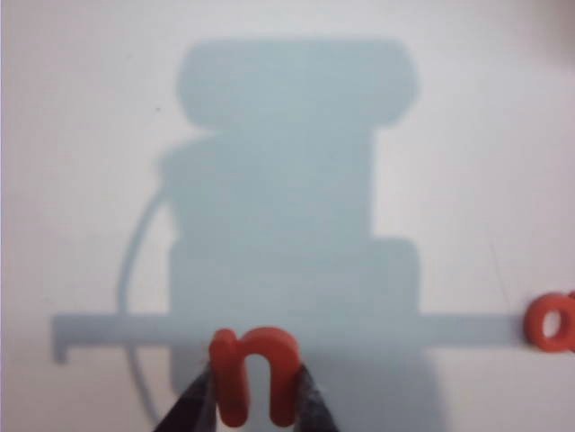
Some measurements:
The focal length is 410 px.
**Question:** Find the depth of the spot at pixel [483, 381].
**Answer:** 159 mm

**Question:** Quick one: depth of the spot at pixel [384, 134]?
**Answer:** 147 mm

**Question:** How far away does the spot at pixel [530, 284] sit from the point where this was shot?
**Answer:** 154 mm

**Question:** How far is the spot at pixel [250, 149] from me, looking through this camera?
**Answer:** 147 mm

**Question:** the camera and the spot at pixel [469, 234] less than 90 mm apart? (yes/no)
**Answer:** no

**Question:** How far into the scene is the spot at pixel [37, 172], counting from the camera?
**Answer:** 148 mm

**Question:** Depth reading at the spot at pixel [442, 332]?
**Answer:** 156 mm

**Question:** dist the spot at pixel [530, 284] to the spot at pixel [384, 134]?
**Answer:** 79 mm

